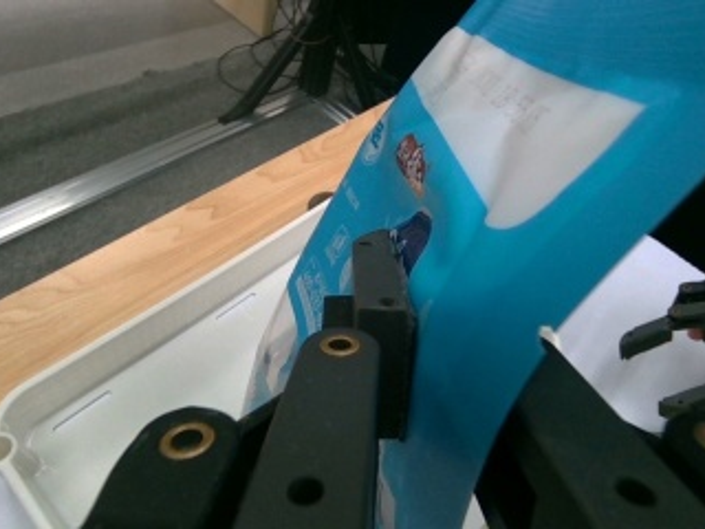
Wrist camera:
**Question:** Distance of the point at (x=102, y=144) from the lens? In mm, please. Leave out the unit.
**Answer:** 1321

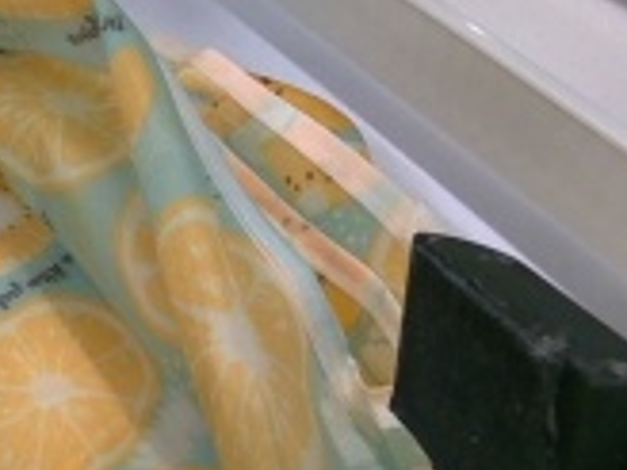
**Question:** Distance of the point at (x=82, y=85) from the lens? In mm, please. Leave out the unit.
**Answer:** 185

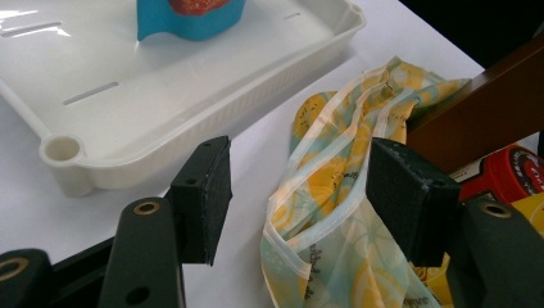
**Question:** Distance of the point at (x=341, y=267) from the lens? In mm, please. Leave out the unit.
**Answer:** 125

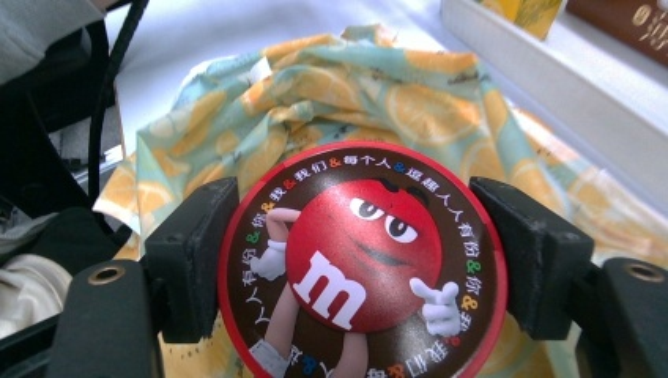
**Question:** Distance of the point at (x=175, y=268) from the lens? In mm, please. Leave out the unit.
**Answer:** 68

